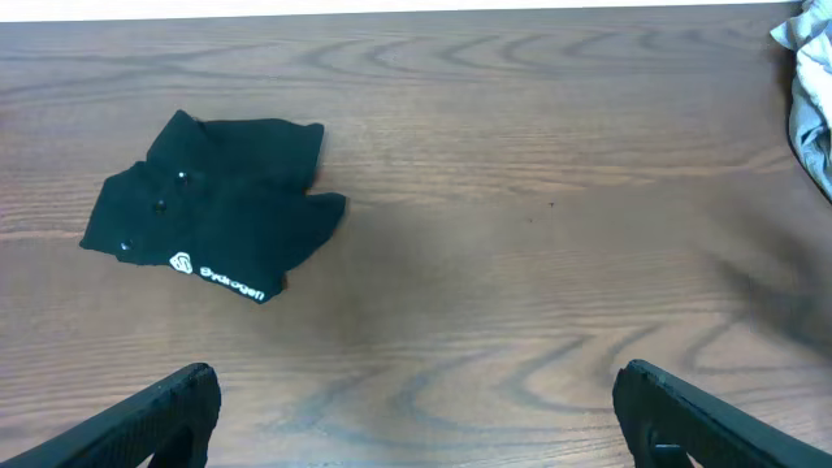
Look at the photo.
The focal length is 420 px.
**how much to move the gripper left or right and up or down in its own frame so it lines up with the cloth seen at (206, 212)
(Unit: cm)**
20.8 centimeters to the left, 8.9 centimeters down

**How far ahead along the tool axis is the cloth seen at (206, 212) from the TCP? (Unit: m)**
Approx. 0.307 meters

